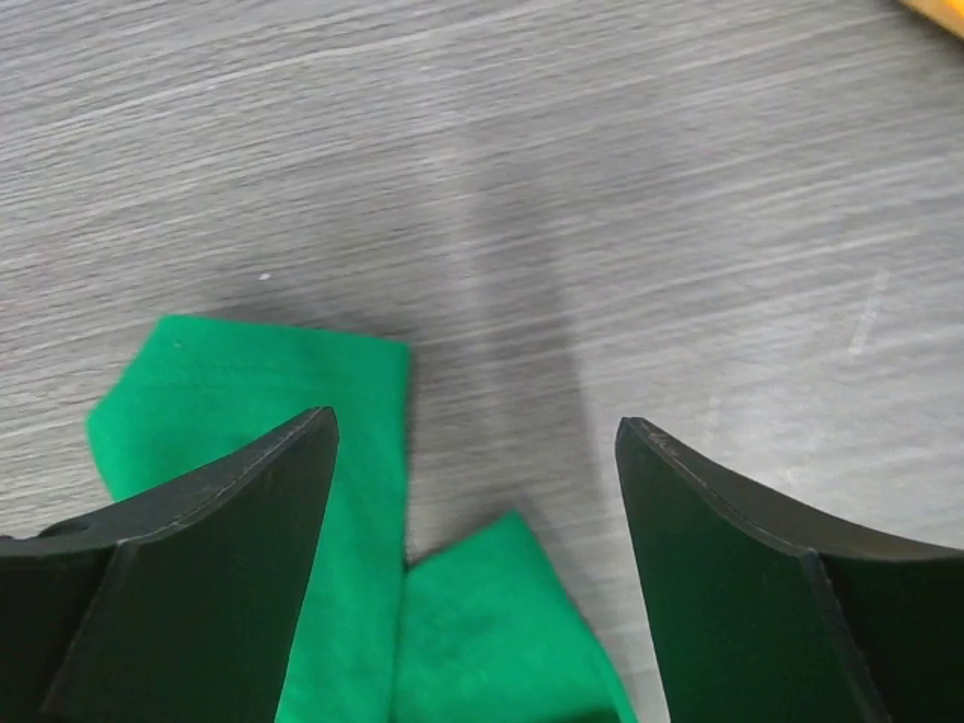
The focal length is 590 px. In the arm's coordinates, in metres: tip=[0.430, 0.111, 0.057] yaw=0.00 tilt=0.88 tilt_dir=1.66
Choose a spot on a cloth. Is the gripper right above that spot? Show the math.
Cloth: pixel (487, 640)
Where the gripper would land: (488, 417)
Error right in the picture ≈ 0.001 m
Error up in the picture ≈ -0.071 m
Picture right, in the arm's axes = (cos(yaw), sin(yaw)) = (cos(0.00), sin(0.00)) = (1.000, 0.000)
Picture up, in the arm's axes = (-sin(yaw), cos(yaw)) = (0.000, 1.000)
Move = error right × picture right + error up × picture up = 0.001 × (1.000, 0.000) + (-0.071) × (0.000, 1.000) = (0.001, -0.071) m
Goal = tip + move = (0.430, 0.111) + (0.001, -0.071) = (0.431, 0.040) m
Length of the move = √(0.001² + (-0.071)²) = 0.071 m
Lined up (within 0.02 m)? 0.071 ≥ 0.02, so no
